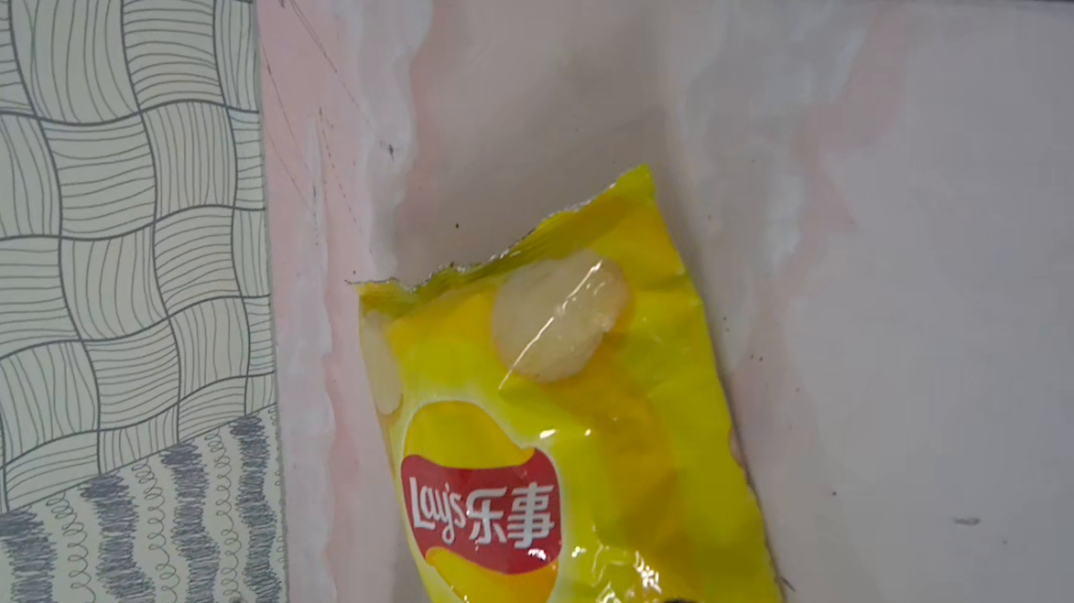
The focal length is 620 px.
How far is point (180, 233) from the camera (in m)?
0.43
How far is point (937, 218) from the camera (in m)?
0.15
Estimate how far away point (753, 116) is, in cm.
18.0
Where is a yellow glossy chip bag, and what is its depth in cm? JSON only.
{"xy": [579, 504], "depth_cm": 18.7}
